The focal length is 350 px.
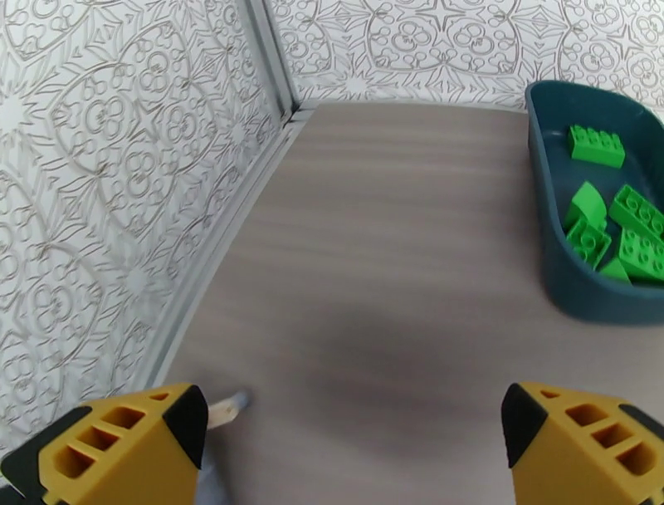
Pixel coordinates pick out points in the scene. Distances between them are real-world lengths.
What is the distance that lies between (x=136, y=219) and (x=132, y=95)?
11.5cm

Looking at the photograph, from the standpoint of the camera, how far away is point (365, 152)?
0.35 meters

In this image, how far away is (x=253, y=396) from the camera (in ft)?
0.69

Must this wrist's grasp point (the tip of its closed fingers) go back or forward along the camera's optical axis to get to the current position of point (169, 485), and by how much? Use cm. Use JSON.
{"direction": "back", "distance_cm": 2.6}

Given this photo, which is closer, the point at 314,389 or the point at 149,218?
the point at 314,389

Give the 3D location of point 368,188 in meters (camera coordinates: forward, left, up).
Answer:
(0.313, -0.022, 0.051)

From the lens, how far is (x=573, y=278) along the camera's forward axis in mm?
165

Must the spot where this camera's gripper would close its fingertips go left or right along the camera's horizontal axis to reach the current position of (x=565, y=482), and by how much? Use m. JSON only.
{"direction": "right", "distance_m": 0.048}

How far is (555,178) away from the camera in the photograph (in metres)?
0.27

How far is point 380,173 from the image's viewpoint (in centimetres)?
32.3

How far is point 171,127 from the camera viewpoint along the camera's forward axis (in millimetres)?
300

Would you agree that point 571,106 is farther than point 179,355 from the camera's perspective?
Yes

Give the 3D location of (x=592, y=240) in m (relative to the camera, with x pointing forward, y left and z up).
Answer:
(0.204, -0.182, 0.004)

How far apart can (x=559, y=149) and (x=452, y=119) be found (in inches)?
4.99

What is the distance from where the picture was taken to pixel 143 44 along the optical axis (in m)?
0.24

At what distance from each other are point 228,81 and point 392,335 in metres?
0.34

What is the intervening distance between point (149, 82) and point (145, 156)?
72 millimetres

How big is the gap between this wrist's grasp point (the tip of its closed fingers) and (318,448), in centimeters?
11.8

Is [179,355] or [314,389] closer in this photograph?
[314,389]

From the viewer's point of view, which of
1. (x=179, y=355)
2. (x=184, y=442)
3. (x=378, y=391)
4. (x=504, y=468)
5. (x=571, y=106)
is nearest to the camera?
(x=184, y=442)

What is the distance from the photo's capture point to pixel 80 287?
227 millimetres

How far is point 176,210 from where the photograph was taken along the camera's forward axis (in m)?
0.33

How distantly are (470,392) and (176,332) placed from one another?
226 millimetres

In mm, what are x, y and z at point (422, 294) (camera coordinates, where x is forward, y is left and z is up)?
(237, -55, -33)

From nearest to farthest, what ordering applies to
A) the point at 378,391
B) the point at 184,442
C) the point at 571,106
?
the point at 184,442 < the point at 378,391 < the point at 571,106

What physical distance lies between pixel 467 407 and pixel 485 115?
0.32 m

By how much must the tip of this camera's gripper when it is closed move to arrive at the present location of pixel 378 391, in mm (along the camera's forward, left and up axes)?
(109, -19, -40)
